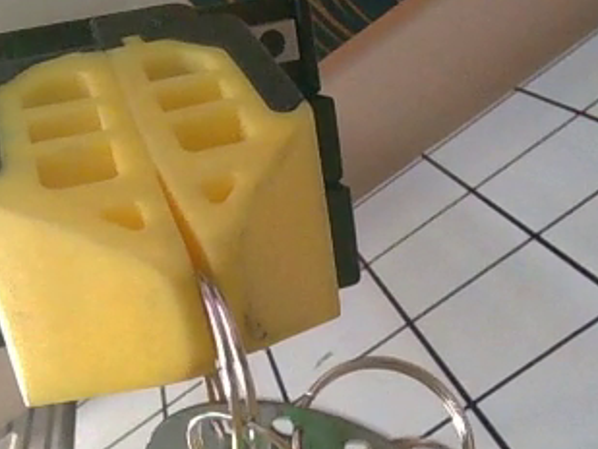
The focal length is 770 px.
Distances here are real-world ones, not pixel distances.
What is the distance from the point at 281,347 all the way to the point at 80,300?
497mm

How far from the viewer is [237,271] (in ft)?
0.298

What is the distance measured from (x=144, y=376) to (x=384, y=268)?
503 millimetres

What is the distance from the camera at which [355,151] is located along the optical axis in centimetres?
73.8

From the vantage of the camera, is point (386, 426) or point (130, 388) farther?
point (386, 426)

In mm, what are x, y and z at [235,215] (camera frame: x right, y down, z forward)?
(-8, -1, 93)

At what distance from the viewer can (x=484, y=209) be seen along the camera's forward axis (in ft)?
1.879

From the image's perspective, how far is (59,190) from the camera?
0.097 m

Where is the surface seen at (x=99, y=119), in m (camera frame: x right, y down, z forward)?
(-0.030, -0.015, 0.114)

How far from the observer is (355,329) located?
546mm

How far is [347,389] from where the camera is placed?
49.8 centimetres

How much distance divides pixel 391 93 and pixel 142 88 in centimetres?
62.9

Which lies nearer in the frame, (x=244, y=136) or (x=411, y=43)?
(x=244, y=136)

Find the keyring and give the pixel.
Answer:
(221, 339)

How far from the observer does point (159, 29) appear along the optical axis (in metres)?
0.140

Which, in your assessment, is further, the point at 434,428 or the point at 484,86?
the point at 484,86

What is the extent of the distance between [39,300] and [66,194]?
1.4 cm

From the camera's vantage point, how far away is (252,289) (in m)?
0.094
